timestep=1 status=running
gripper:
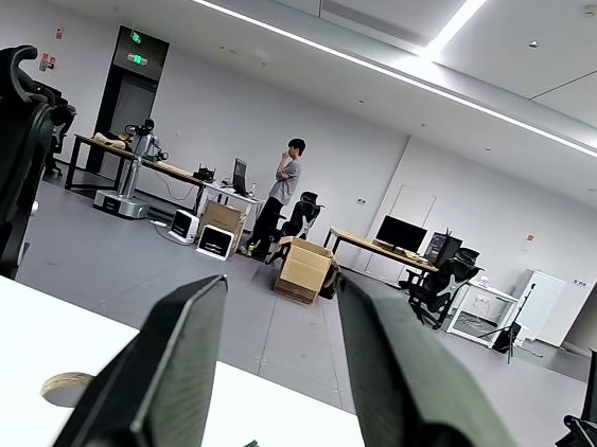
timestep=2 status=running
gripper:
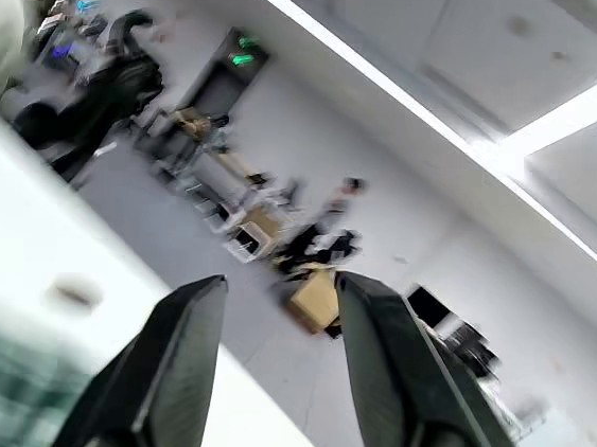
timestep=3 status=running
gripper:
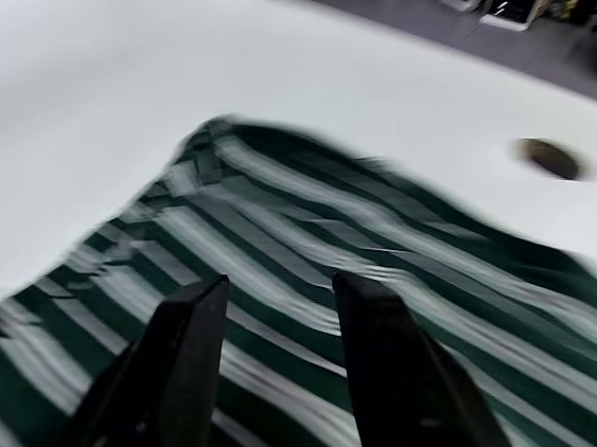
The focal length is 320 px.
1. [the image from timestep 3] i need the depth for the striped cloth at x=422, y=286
7.4 inches
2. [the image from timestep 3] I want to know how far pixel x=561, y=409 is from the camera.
5.8 inches
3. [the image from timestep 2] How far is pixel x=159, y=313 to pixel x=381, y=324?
1.9 inches
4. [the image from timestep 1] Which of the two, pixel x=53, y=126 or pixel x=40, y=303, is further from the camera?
Pixel x=53, y=126
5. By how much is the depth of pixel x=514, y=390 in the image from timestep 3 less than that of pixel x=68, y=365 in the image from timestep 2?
5.6 inches
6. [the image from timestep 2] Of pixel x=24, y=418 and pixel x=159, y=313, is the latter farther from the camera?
No
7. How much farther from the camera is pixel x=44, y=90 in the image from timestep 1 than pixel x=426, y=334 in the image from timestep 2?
34.6 inches
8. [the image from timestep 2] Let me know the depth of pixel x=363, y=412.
2.9 inches
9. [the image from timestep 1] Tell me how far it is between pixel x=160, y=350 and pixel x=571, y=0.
109.5 inches
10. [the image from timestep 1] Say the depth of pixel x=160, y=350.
2.4 inches
